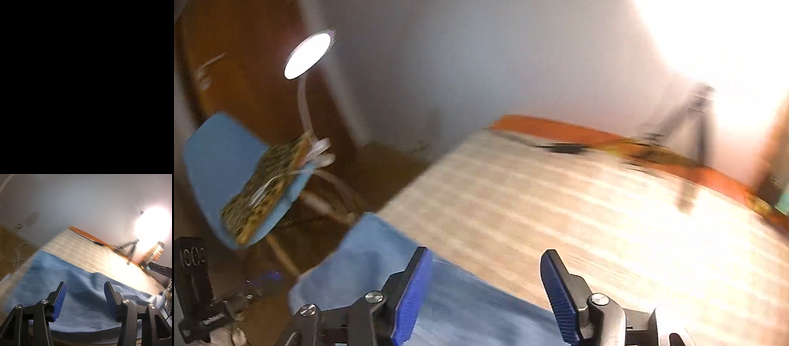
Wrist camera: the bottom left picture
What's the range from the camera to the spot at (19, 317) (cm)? 4.9 centimetres
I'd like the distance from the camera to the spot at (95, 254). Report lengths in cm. 44.2 centimetres
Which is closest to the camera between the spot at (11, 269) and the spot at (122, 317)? The spot at (122, 317)
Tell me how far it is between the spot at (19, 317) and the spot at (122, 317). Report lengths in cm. 8.5 centimetres
